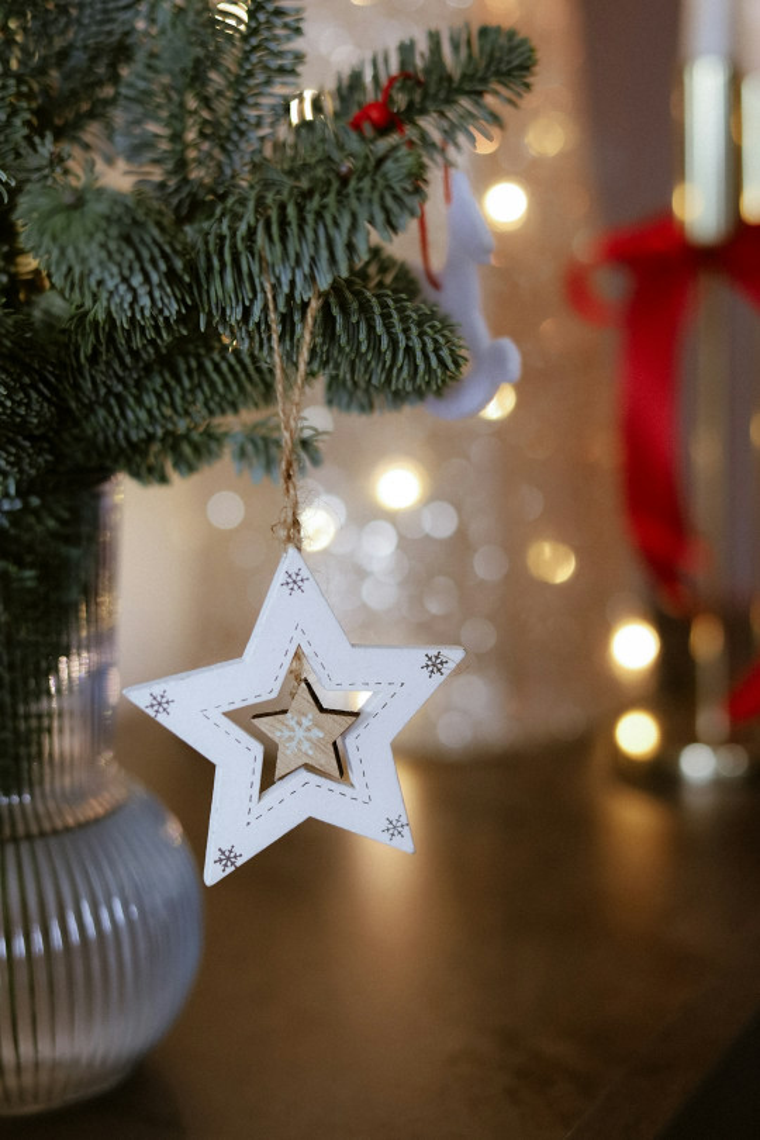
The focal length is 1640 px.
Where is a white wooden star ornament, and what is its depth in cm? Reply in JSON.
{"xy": [300, 725], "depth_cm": 45.4}
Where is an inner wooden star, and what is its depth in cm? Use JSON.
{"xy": [307, 733], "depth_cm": 45.5}
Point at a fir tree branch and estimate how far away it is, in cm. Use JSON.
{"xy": [304, 223], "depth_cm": 41.6}
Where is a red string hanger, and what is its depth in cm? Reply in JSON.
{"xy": [394, 123], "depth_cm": 44.1}
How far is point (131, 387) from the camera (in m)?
0.472
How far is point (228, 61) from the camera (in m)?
0.452
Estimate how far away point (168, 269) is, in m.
0.425
